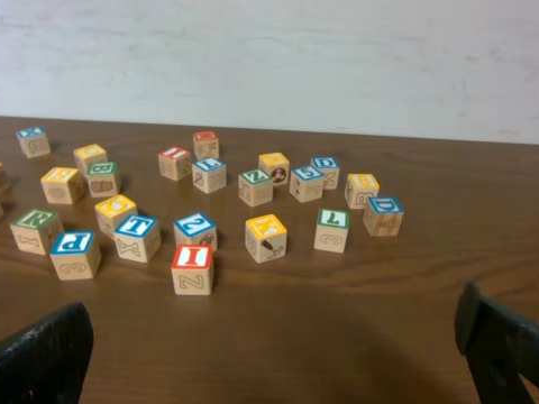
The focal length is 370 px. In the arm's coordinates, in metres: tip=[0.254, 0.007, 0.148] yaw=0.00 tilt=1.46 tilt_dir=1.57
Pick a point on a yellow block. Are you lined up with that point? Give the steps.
Yellow block: at (266, 226)
Where the gripper would land if lowered vertically: below the image
Offset right in the image ≈ -0.001 m
Offset up in the image ≈ 0.214 m
Image right, in the arm's axes = (cos(yaw), sin(yaw)) = (cos(0.00), sin(0.00)) = (1.000, 0.000)
Image up, in the arm's axes = (-sin(yaw), cos(yaw)) = (0.000, 1.000)
Move = offset right × image right + offset up × image up = -0.001 × (1.000, 0.000) + 0.214 × (0.000, 1.000) = (-0.001, 0.214) m
Target = tip + move = (0.254, 0.007) + (-0.001, 0.214) = (0.253, 0.221) m
Length of the move = √((-0.001)² + 0.214²) = 0.214 m
Lined up (within 0.02 m)? 0.214 ≥ 0.02, so no
